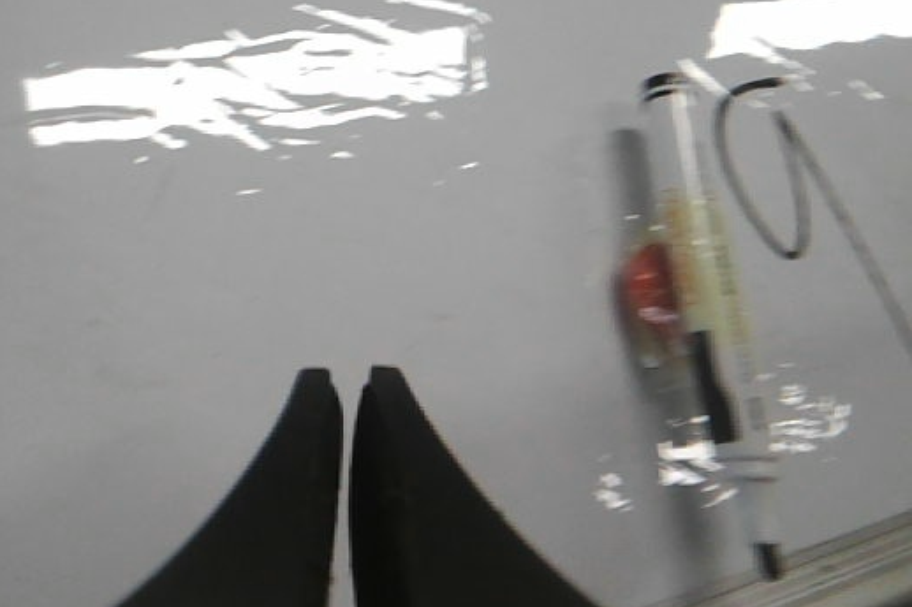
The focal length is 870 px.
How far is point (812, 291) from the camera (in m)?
0.28
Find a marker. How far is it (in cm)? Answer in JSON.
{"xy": [691, 226], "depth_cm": 24.3}
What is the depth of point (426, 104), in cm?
26.0
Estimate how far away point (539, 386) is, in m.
0.23
